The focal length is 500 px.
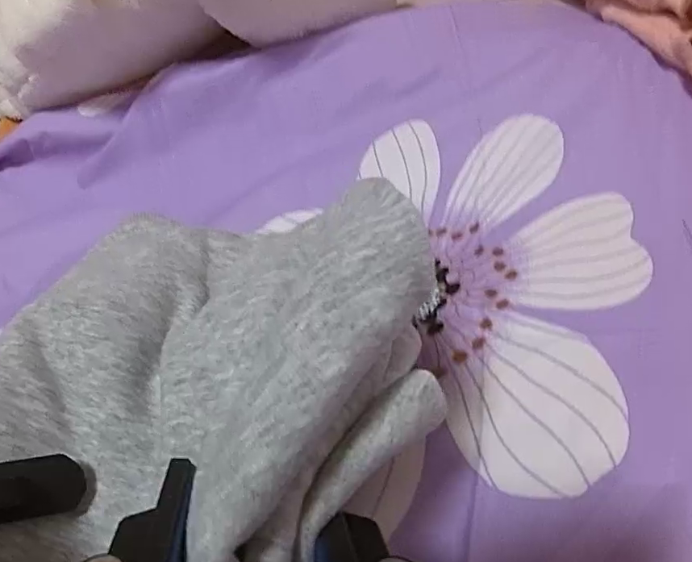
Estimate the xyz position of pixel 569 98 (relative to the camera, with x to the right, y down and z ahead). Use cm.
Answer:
(13.9, -11.3, 26.5)

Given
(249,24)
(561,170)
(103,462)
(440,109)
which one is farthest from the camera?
(249,24)

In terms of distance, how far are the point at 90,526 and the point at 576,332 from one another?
190 millimetres

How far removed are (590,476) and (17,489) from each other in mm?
179

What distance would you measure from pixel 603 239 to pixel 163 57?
15.38 inches

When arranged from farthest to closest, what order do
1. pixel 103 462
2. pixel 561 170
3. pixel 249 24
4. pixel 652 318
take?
1. pixel 249 24
2. pixel 561 170
3. pixel 652 318
4. pixel 103 462

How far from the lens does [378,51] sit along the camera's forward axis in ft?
1.09

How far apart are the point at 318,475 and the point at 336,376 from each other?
0.02m

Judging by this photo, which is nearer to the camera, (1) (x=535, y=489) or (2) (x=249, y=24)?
(1) (x=535, y=489)

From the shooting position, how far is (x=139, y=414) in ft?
0.46

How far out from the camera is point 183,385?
140 millimetres

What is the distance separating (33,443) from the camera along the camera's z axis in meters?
0.13

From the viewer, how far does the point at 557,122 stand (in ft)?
0.86

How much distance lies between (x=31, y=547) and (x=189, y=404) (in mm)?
67

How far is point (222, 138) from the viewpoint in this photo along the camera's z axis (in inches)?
14.41

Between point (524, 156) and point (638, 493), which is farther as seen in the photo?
point (524, 156)

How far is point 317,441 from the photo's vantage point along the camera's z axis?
0.09m

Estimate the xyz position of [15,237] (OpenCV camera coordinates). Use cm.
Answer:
(-31.4, -5.3, 40.0)

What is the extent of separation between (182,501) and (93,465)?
0.06m

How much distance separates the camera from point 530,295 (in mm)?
208

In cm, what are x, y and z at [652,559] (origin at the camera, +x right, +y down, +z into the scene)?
(10.1, 7.9, 11.4)

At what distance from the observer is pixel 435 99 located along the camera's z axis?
0.988ft

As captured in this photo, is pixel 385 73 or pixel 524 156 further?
pixel 385 73
